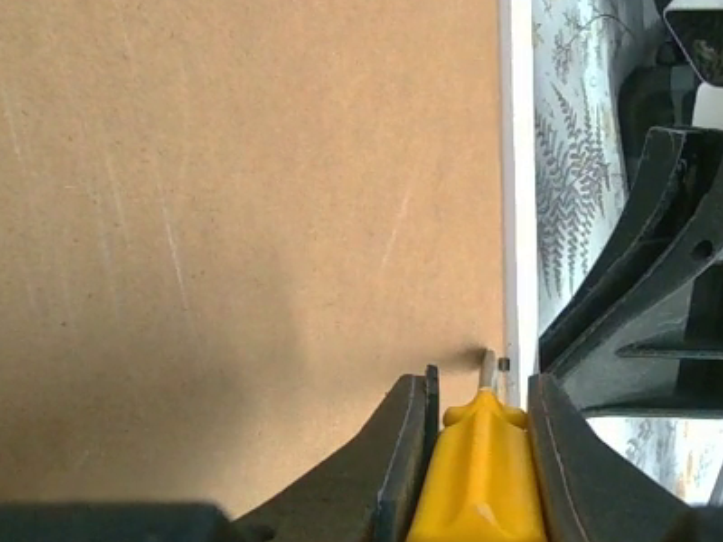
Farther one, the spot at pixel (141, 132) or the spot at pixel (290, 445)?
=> The spot at pixel (290, 445)
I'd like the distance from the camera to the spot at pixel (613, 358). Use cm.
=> About 25.9 centimetres
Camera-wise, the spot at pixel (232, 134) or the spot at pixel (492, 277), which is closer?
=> The spot at pixel (232, 134)
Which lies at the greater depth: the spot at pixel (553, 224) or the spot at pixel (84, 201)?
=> The spot at pixel (553, 224)
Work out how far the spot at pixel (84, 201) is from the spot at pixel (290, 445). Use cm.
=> About 6.4 centimetres
